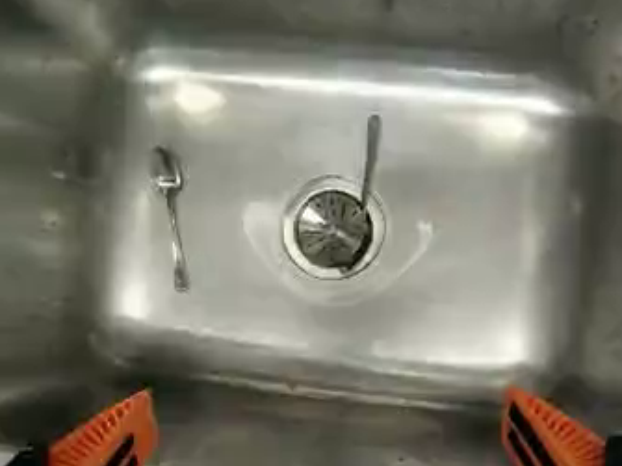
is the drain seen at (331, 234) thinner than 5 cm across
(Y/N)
N
